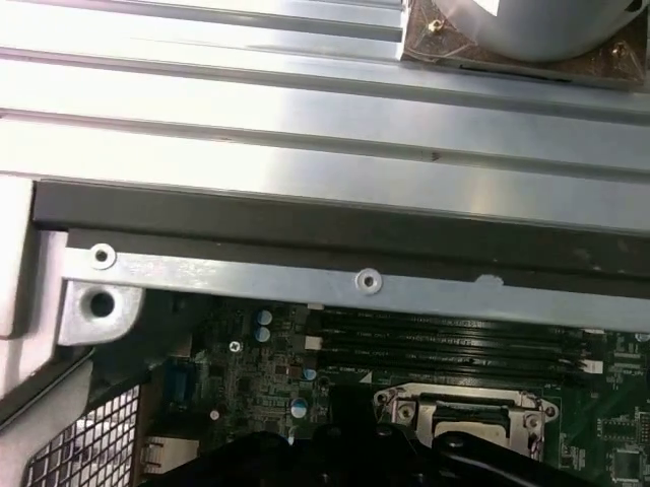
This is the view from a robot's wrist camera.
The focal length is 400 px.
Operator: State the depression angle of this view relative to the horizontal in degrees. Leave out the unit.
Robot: 83
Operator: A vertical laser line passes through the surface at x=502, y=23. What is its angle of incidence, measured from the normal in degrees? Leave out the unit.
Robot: 82
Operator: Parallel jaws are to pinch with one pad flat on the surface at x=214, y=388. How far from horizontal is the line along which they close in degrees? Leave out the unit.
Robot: 89
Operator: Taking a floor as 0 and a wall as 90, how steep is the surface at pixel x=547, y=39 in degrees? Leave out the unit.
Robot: 79
